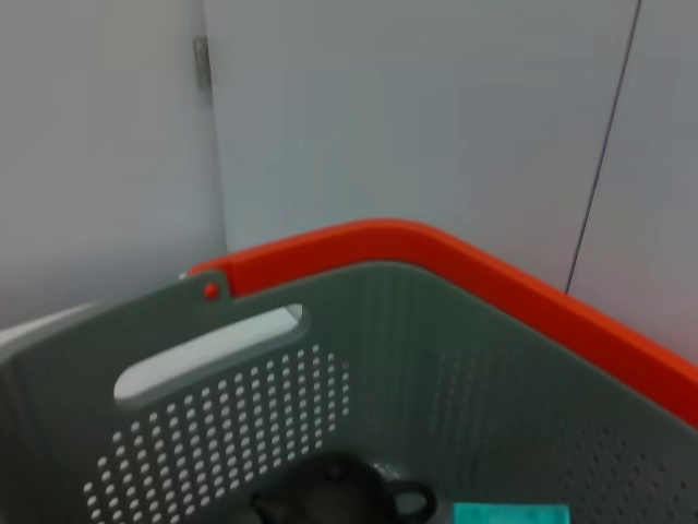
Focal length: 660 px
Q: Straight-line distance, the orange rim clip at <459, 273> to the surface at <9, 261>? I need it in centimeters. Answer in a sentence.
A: The 3D distance between the orange rim clip at <459, 273> and the surface at <9, 261> comes to 49.0 centimeters.
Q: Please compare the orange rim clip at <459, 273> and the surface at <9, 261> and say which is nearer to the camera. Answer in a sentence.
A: Of the surface at <9, 261> and the orange rim clip at <459, 273>, the one nearer the lens is the orange rim clip at <459, 273>.
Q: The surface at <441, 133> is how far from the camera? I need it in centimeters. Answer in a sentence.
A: The camera is separated from the surface at <441, 133> by 43.5 centimeters.
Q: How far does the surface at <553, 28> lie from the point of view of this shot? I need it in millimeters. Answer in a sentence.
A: The depth of the surface at <553, 28> is 354 millimeters.
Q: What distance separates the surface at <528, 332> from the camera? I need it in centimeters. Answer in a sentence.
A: From the viewpoint of this photo, the surface at <528, 332> is 34.6 centimeters away.
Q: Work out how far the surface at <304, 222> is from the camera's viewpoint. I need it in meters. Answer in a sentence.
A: The surface at <304, 222> is at a depth of 0.592 meters.
